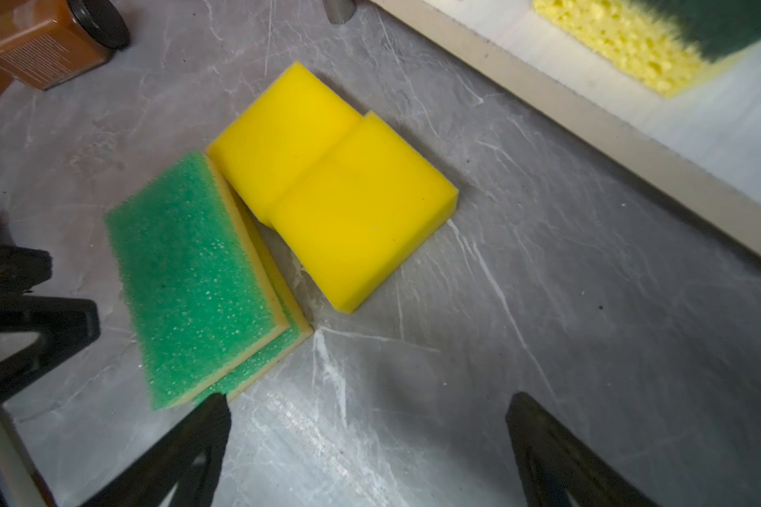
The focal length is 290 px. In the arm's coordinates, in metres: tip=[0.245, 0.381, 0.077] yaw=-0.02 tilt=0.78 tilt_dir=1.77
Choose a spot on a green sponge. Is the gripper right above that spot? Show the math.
Green sponge: pixel (205, 309)
Going straight down, the gripper lands at: (393, 380)
Error right in the image ≈ -0.088 m
Error up in the image ≈ 0.033 m
Image right, in the arm's axes = (cos(yaw), sin(yaw)) = (cos(-0.02), sin(-0.02)) = (1.000, -0.020)
Image up, in the arm's axes = (-sin(yaw), cos(yaw)) = (0.020, 1.000)
Move = error right × image right + error up × image up = -0.088 × (1.000, -0.020) + 0.033 × (0.020, 1.000) = (-0.087, 0.035) m
Goal = tip + move = (0.245, 0.381) + (-0.087, 0.035) = (0.158, 0.416) m
Distance to move = √((-0.087)² + 0.035²) = 0.094 m
Lined up (within 0.02 m)? 0.094 ≥ 0.02, so no
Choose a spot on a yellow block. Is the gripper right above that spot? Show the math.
Yellow block: pixel (371, 201)
Going straight down, the gripper lands at: (393, 380)
Error right in the image ≈ -0.006 m
Error up in the image ≈ 0.085 m
Image right, in the arm's axes = (cos(yaw), sin(yaw)) = (cos(-0.02), sin(-0.02)) = (1.000, -0.020)
Image up, in the arm's axes = (-sin(yaw), cos(yaw)) = (0.020, 1.000)
Move = error right × image right + error up × image up = -0.006 × (1.000, -0.020) + 0.085 × (0.020, 1.000) = (-0.004, 0.085) m
Goal = tip + move = (0.245, 0.381) + (-0.004, 0.085) = (0.241, 0.466) m
Distance to move = √((-0.004)² + 0.085²) = 0.085 m
Lined up (within 0.02 m)? 0.085 ≥ 0.02, so no
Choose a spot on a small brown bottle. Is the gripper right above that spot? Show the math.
Small brown bottle: pixel (50, 39)
Going straight down, the gripper lands at: (393, 380)
Error right in the image ≈ -0.289 m
Error up in the image ≈ 0.253 m
Image right, in the arm's axes = (cos(yaw), sin(yaw)) = (cos(-0.02), sin(-0.02)) = (1.000, -0.020)
Image up, in the arm's axes = (-sin(yaw), cos(yaw)) = (0.020, 1.000)
Move = error right × image right + error up × image up = -0.289 × (1.000, -0.020) + 0.253 × (0.020, 1.000) = (-0.284, 0.259) m
Goal = tip + move = (0.245, 0.381) + (-0.284, 0.259) = (-0.039, 0.640) m
Distance to move = √((-0.284)² + 0.259²) = 0.384 m
Lined up (within 0.02 m)? 0.384 ≥ 0.02, so no
